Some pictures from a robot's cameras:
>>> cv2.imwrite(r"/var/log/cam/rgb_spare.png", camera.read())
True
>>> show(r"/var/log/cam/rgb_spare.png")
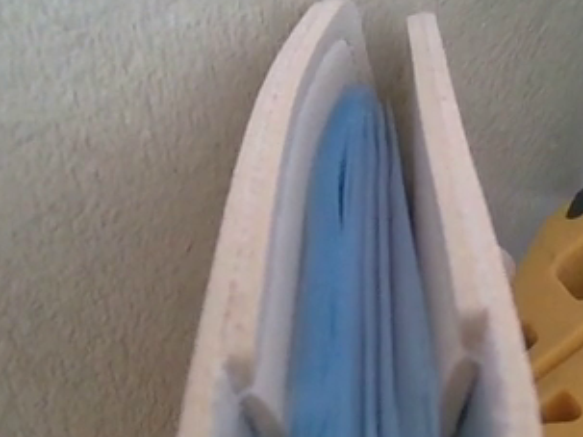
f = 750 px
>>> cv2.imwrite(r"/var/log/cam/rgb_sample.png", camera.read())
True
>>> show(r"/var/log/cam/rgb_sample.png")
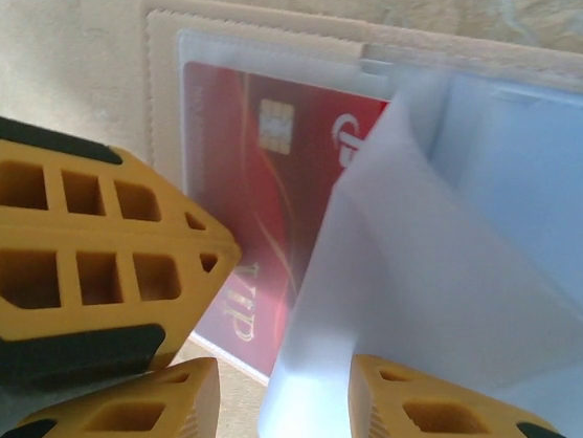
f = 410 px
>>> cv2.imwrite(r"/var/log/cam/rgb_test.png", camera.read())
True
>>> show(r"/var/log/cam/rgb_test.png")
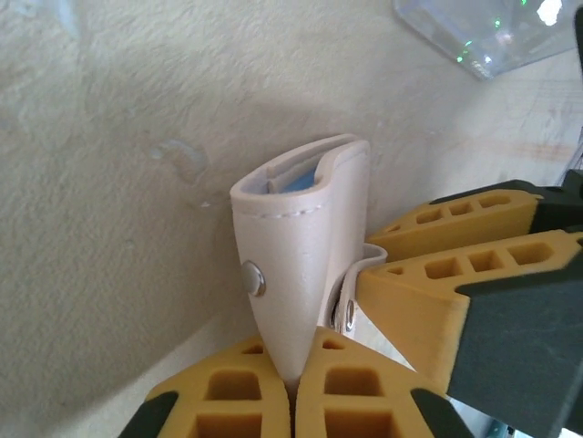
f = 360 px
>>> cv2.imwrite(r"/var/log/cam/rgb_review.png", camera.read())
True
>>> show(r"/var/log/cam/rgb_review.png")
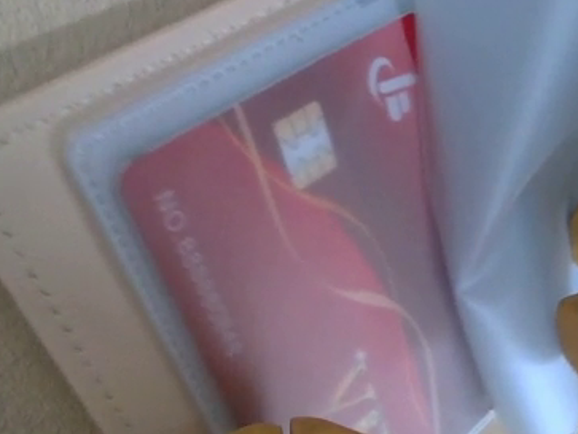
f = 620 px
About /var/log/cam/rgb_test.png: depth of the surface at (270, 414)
about 2.3 inches
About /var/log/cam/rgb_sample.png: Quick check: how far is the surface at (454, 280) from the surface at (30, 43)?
about 6.2 inches
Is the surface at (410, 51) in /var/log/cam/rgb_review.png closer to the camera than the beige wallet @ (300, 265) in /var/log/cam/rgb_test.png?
no
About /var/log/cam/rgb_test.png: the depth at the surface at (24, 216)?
about 2.5 inches
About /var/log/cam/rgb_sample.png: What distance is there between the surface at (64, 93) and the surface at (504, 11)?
about 5.4 inches
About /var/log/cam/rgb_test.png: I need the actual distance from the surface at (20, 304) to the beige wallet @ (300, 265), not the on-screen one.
about 2.1 inches
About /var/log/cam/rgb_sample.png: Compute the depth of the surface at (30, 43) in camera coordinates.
about 5.7 inches
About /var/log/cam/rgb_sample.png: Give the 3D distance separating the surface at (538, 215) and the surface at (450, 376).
about 1.4 inches
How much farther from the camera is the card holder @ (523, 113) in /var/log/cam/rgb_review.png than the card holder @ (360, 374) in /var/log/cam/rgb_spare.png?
1.3 inches
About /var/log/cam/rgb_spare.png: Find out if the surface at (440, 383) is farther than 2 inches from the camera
yes
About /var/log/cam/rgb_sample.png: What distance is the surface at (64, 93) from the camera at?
about 5.6 inches
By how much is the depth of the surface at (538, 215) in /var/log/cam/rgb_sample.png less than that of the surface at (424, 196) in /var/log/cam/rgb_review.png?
1.2 inches
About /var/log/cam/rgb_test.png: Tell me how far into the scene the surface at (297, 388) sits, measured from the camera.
about 2.6 inches
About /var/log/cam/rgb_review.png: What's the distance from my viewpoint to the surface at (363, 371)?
about 4.2 inches
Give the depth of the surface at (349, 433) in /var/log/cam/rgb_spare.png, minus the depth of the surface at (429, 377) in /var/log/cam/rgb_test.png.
-1.8 inches
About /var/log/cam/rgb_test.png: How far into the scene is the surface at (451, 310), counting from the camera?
about 3.7 inches
